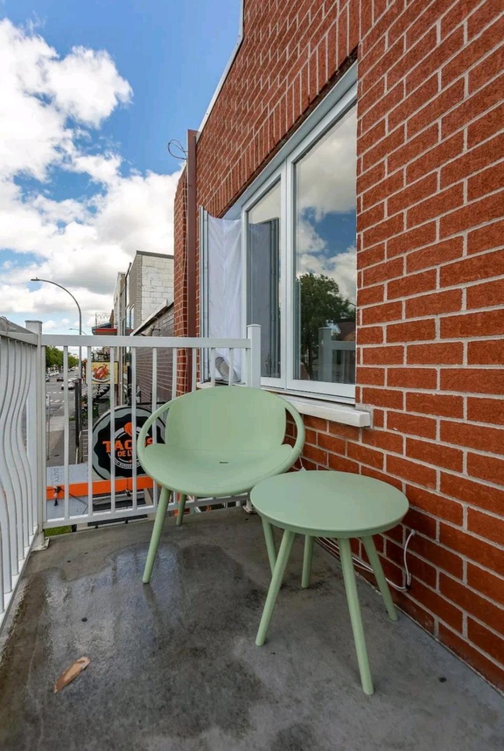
the railing post at (37, 433) len - 0.91 metres
the green side table at (328, 519) - width - 0.38 metres
the green chair at (216, 447) width across - 0.62 metres
the green chair at (216, 447) to the railing post at (37, 433) dist - 0.71 metres
approx. length of the green side table at (328, 519) - 0.60 metres
the green chair at (216, 447) range from camera - 1.83 metres
point-to-point distance the green side table at (328, 519)–the white window frame at (290, 256) - 1.41 metres
